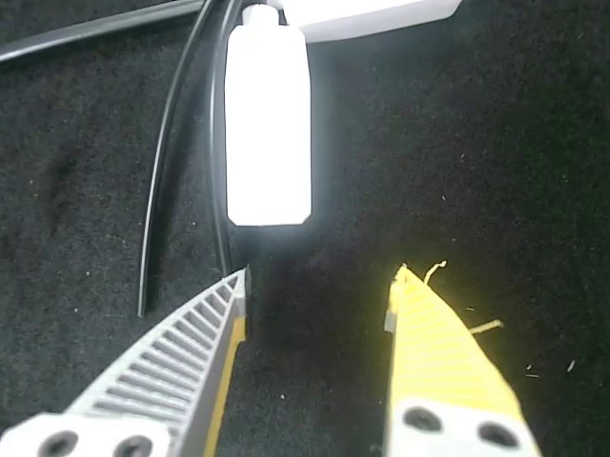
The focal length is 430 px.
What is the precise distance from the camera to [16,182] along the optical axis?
5.41 inches

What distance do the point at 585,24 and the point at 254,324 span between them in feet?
0.46

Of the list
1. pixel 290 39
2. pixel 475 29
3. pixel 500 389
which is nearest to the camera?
pixel 500 389

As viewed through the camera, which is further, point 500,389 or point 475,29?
point 475,29

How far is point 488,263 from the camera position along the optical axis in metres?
0.14

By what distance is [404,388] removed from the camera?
3.41 inches

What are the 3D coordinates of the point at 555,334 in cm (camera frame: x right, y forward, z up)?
(8.4, 13.9, -3.6)

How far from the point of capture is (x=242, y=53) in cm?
10.6

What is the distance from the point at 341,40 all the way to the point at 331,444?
12.8 cm

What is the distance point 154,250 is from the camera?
0.14m

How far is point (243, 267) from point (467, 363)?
2.84 inches

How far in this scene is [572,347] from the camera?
14.0 centimetres

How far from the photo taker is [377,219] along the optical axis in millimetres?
137

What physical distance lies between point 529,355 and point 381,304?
0.05m

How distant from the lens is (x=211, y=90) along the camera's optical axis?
0.354 feet

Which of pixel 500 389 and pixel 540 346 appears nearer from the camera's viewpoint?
pixel 500 389

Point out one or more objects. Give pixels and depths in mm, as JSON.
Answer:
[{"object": "white plug", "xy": [269, 114], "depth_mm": 107}]

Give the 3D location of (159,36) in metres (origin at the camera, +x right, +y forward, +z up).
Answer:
(-0.041, 0.134, 0.057)
